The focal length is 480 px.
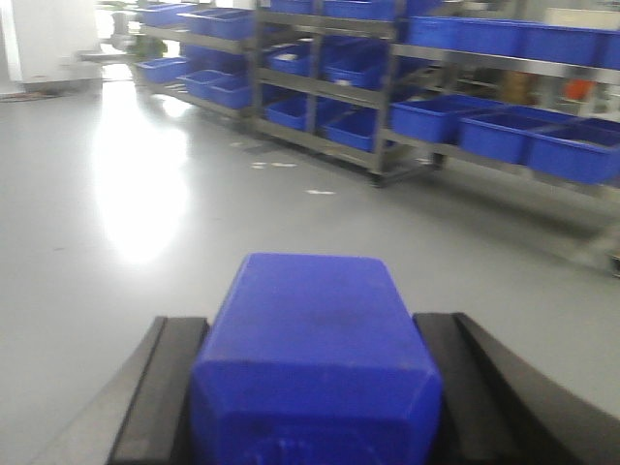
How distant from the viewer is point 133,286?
1892 mm

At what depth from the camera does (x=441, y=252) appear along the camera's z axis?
7.336 feet

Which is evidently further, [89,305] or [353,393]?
[89,305]

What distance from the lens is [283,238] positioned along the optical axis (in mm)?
2290

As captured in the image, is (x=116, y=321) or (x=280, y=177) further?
(x=280, y=177)

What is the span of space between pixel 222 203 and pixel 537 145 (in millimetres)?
1565

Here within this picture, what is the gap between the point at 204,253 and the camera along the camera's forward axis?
214.0 cm

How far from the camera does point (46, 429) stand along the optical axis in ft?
4.231

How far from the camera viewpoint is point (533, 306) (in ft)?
6.180

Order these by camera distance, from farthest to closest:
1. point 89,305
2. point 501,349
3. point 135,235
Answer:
point 135,235 → point 89,305 → point 501,349

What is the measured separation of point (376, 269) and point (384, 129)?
2.672 meters

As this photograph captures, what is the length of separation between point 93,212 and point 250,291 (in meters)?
2.595

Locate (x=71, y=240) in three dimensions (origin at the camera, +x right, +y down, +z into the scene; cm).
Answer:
(-108.8, 11.5, 220.1)

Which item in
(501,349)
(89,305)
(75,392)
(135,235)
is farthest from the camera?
(135,235)

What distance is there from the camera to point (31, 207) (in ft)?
8.154

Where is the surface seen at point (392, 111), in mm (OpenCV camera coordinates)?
(444, -560, 2597)

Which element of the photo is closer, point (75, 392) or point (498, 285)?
point (75, 392)

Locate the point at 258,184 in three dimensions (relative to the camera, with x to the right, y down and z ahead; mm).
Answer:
(-316, -189, 2906)

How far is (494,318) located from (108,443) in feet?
6.274

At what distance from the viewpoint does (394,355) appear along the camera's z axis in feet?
0.289

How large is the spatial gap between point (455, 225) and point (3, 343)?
201.6cm

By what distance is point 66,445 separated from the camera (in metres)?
0.074
